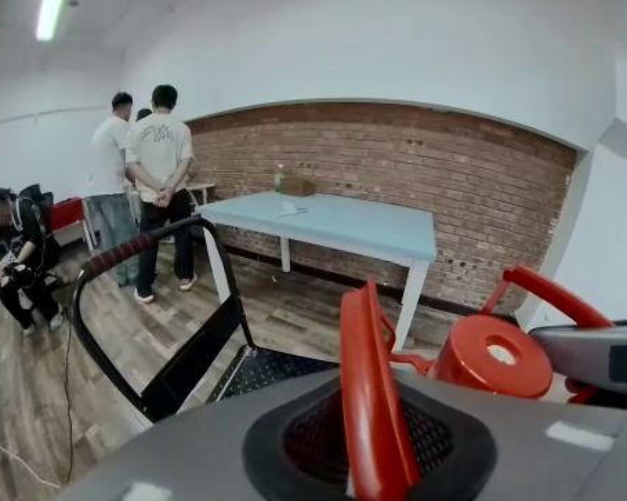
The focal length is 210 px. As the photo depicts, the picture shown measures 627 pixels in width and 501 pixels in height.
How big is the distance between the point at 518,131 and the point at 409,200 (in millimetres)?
858

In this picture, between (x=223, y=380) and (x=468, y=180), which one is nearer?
(x=223, y=380)

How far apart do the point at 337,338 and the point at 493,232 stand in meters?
1.259

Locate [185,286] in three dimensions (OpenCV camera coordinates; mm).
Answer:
(-1068, 281, 1655)

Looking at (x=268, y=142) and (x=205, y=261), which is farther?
(x=205, y=261)

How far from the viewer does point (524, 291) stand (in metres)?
1.032

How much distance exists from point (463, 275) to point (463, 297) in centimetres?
19.5

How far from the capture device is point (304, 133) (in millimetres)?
1502

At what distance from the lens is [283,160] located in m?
1.666

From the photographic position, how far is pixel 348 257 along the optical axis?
1.665m

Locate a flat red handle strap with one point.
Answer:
(370, 410)

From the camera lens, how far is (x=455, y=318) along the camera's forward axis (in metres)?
1.315

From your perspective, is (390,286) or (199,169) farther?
(199,169)

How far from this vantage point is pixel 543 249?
89.1 cm

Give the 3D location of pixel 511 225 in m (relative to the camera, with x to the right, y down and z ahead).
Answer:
(1.277, -0.189, 0.981)

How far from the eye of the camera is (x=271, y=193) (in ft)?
4.897

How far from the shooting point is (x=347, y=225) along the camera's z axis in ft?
2.775

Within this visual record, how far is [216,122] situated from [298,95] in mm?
1056
